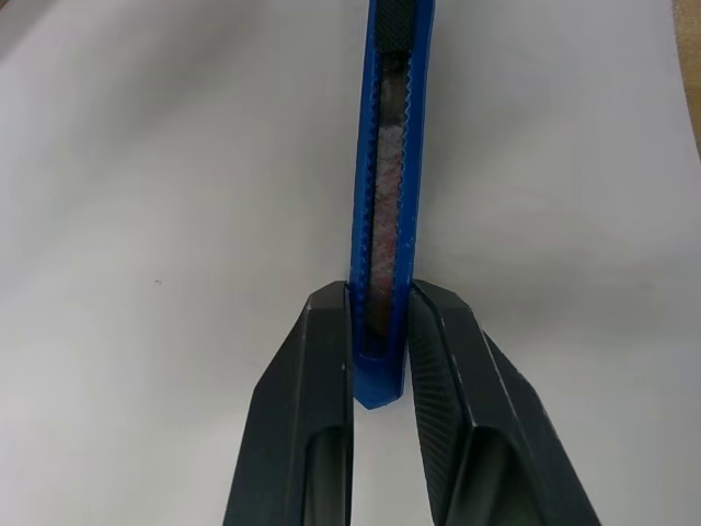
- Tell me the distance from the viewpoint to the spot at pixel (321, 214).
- The camera is 9.9 centimeters from the spot at pixel (321, 214).
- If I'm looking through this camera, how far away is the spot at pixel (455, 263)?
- It's roughly 9.6 centimeters from the lens.
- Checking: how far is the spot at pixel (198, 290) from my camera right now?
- The spot at pixel (198, 290) sits about 10.6 centimeters away.
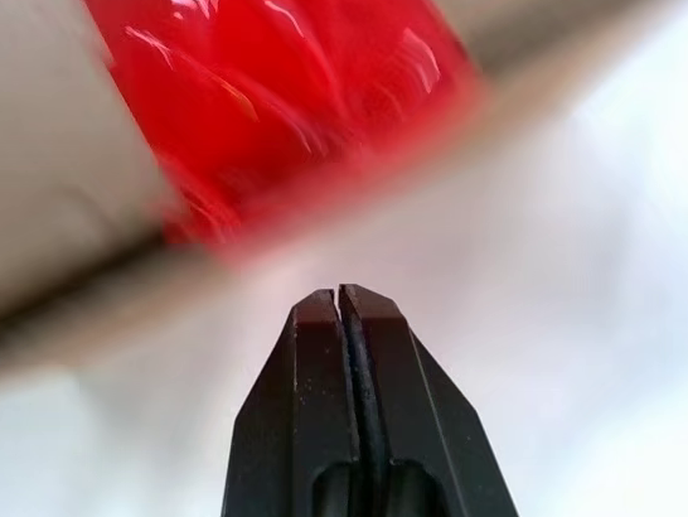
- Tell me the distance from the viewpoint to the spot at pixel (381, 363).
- The camera is 6.9 centimeters from the spot at pixel (381, 363).
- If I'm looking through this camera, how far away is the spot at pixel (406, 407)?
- It's roughly 6.4 centimeters from the lens.
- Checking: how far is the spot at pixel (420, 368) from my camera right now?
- The spot at pixel (420, 368) sits about 7.0 centimeters away.
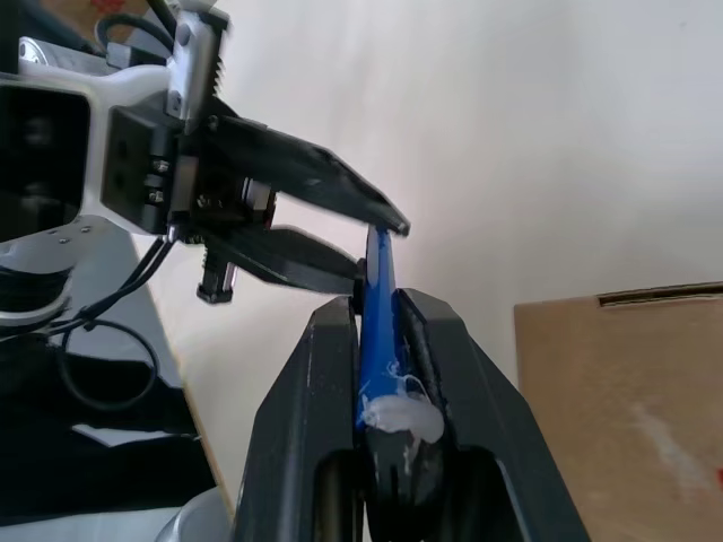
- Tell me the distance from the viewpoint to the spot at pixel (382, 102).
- The camera is 31.0 centimeters from the spot at pixel (382, 102).
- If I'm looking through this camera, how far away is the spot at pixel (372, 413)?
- It's roughly 6.2 centimeters from the lens.
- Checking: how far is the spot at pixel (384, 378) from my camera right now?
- The spot at pixel (384, 378) sits about 6.7 centimeters away.
